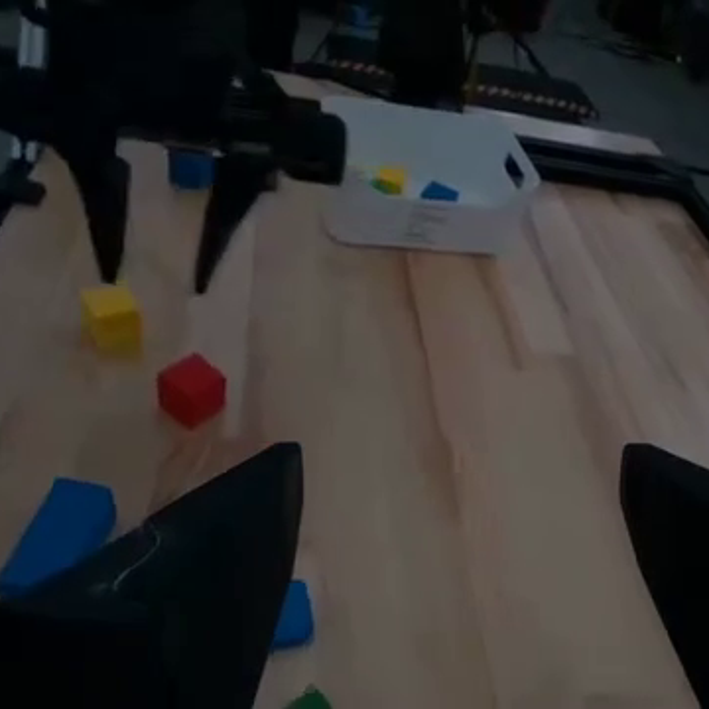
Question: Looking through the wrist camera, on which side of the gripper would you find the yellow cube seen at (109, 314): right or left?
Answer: left

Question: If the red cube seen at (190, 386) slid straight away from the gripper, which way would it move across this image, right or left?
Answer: left

